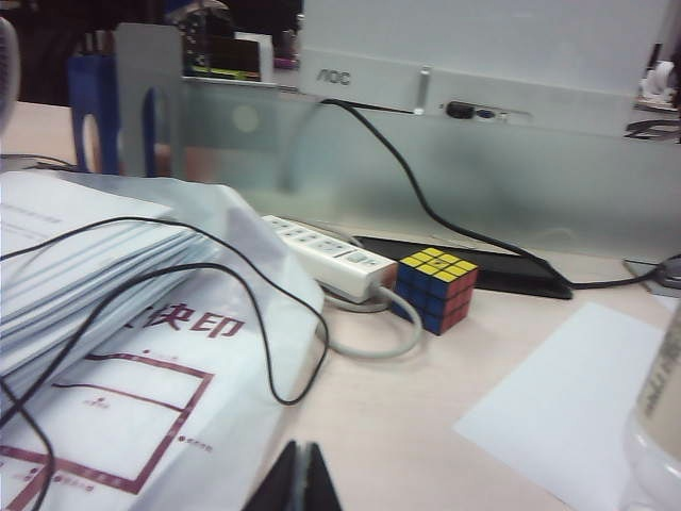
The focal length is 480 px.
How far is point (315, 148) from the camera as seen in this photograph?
64.9cm

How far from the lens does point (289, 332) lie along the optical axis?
15.06 inches

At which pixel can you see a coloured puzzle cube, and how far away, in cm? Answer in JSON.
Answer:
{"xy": [438, 289], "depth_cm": 44.1}

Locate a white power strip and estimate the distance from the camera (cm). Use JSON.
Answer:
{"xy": [325, 253], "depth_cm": 49.5}

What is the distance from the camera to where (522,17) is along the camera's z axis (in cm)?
70.2

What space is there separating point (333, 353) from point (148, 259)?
0.550 feet

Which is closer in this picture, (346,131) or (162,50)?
(162,50)

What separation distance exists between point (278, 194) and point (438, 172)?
8.86 inches

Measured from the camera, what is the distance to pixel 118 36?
46.7cm

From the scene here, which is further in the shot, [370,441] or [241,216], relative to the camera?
[241,216]

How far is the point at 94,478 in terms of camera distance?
25.0 centimetres

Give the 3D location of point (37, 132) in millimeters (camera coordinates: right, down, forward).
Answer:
(-613, -244, 953)

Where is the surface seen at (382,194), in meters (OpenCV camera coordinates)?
(0.046, -0.087, 0.673)

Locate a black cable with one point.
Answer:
(267,352)

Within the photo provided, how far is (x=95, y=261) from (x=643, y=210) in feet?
2.142

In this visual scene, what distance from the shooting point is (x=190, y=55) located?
0.744 meters

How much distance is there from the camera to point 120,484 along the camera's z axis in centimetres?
25.0

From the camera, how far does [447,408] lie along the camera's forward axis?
366 mm

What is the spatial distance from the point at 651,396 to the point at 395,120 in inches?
18.62

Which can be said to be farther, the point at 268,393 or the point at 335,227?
the point at 335,227
